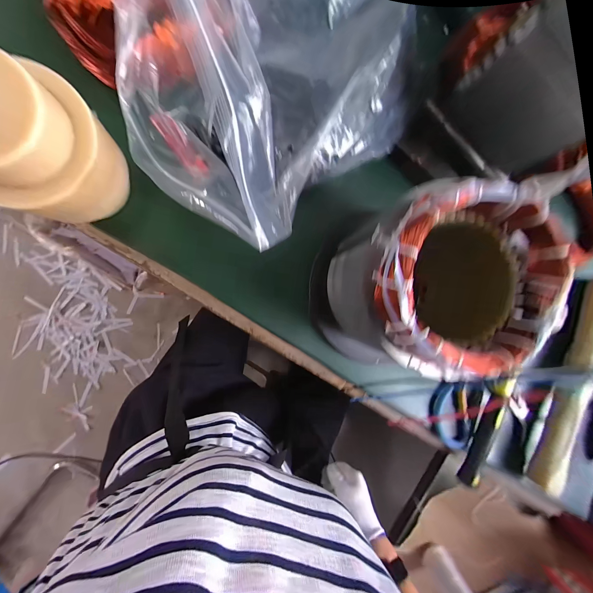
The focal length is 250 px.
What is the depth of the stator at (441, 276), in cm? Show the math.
Opposite edges: (313, 274), (574, 272)
Actual size: about 26.1 cm
Size in pixels = sqrt((574 - 313)^2 + (274 - 272)^2) = 261 px
Distance from the camera = focal length * actual size / size in pixels = 250 * 26.1 / 261 = 25.0 cm
